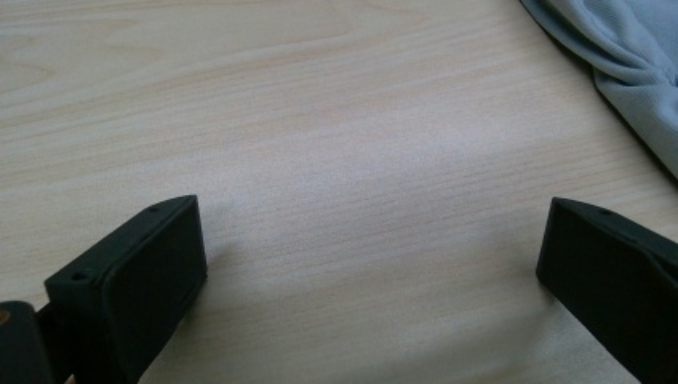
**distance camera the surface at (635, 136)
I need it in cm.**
11.8

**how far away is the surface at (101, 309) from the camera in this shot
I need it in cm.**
5.5

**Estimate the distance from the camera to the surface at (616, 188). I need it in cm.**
10.9

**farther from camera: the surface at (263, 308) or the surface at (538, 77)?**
surface at (538, 77)

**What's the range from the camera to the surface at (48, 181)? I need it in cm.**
11.1

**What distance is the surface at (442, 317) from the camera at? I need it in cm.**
9.3

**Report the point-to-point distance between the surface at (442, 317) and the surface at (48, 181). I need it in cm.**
12.8

